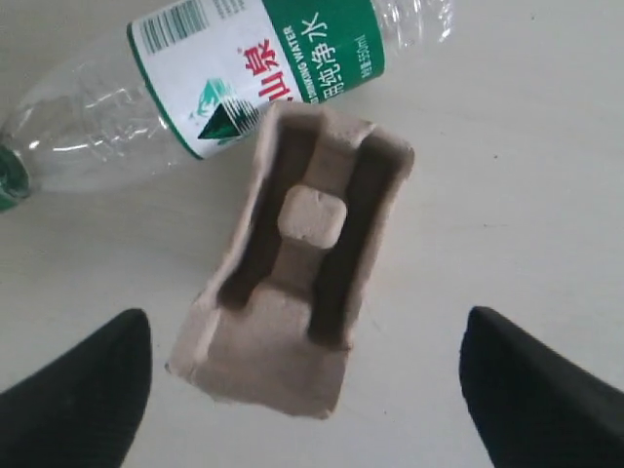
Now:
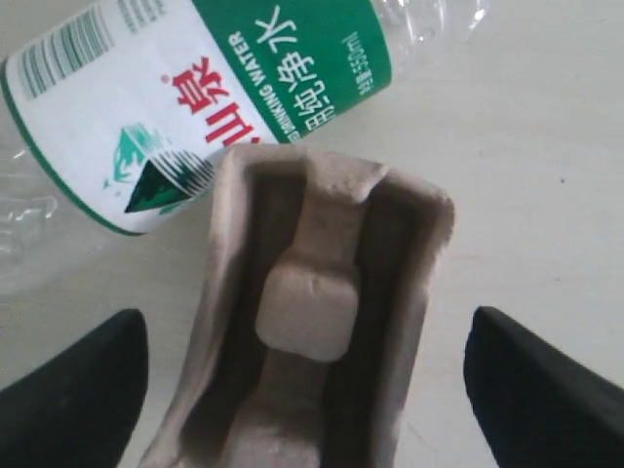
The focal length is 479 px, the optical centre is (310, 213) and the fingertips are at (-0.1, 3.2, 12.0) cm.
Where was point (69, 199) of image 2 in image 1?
[167, 123]
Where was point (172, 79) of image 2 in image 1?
[244, 51]
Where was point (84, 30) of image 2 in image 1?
[188, 12]
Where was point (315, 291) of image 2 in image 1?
[320, 201]
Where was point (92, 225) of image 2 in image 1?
[176, 144]
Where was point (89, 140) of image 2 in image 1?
[186, 85]
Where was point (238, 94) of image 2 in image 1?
[284, 66]
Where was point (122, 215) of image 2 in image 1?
[195, 140]
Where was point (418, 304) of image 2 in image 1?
[385, 216]
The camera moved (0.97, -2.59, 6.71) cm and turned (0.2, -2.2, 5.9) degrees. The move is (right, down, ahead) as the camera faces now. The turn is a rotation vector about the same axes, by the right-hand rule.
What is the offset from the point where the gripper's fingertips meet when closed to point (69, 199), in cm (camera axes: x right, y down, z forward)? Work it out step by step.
Same point in image 1: (167, 123)
Lens distortion: small
Corrected for the turn = (167, 123) rotated by (-0.2, 2.2, -5.9) degrees = (179, 140)
Disparity in x = 179 - 69 = 110 px
Pixels from centre = 179 - 310 = -131 px
Depth = (focal length · move right - pixels from centre · move ahead) / disparity = (479 · 0.97 - (-131) · 6.71) / 110 = (464.63 - (-879.01)) / 110 = 1343.64 / 110 = 12.2 cm
Right of the camera = (x - centre x) · depth / focal length = (69 - 310) · 12.2 / 479 = -6.1 cm
Down from the camera = (y - centre y) · depth / focal length = (199 - 213) · 12.2 / 479 = -0.4 cm
From the fingertips = (right, down, depth) - fingertips = (-6.1, -0.4, 12.2) - (-0.1, 3.2, 12.0) = (-6.0, -3.6, 0.2) cm
Between the fingers? no
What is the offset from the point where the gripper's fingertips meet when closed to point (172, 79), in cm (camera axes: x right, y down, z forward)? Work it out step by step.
Same point in image 1: (244, 51)
Lens distortion: small
Corrected for the turn = (244, 51) rotated by (-0.2, 2.2, -5.9) degrees = (247, 60)
Disparity in x = 247 - 172 = 75 px
Pixels from centre = 247 - 310 = -63 px
Depth = (focal length · move right - pixels from centre · move ahead) / disparity = (479 · 0.97 - (-63) · 6.71) / 75 = (464.63 - (-422.73)) / 75 = 887.36 / 75 = 11.8 cm
Right of the camera = (x - centre x) · depth / focal length = (172 - 310) · 11.8 / 479 = -3.4 cm
Down from the camera = (y - centre y) · depth / focal length = (79 - 213) · 11.8 / 479 = -3.3 cm
From the fingertips = (right, down, depth) - fingertips = (-3.4, -3.3, 11.8) - (-0.1, 3.2, 12.0) = (-3.3, -6.5, -0.2) cm
Between the fingers? no
